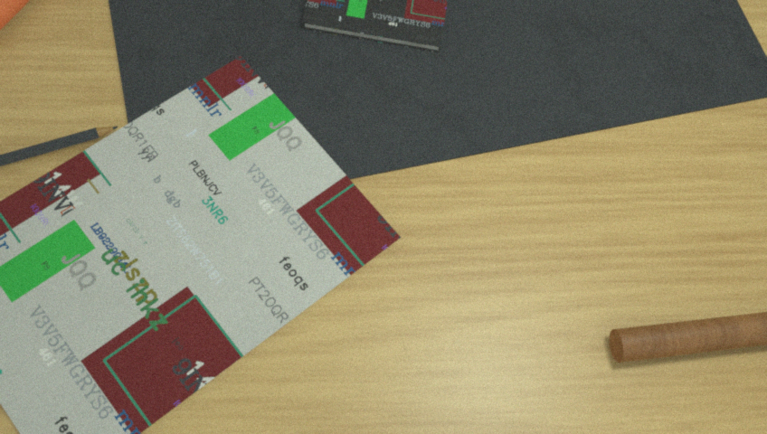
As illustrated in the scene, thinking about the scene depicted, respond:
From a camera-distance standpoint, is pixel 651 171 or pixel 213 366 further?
pixel 651 171

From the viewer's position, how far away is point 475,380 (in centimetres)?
58.1

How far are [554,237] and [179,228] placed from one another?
0.29m

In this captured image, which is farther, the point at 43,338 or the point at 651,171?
the point at 651,171

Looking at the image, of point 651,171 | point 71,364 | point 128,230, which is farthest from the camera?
point 651,171

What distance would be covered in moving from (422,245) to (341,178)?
3.32 inches

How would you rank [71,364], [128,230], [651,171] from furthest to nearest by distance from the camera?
[651,171] > [128,230] > [71,364]

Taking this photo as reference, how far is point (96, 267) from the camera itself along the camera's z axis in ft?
1.93

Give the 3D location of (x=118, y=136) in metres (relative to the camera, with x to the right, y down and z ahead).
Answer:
(-0.210, -0.064, 0.632)

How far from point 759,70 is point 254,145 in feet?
1.49

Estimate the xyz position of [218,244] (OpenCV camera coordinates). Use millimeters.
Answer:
(-125, 21, 603)

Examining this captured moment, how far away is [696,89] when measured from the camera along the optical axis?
2.299 ft

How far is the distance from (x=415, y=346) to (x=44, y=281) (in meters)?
0.28

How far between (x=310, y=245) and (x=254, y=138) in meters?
0.10

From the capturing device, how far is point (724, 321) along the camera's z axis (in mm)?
591

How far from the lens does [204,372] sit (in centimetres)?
56.3

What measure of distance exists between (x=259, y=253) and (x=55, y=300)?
0.15m

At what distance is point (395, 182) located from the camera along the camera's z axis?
2.100ft

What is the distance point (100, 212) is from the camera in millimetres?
604

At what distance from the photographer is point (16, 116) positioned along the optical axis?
63.4 cm

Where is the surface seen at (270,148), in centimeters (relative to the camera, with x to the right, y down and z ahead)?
(-9.1, -5.5, 63.9)

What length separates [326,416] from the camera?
0.56m
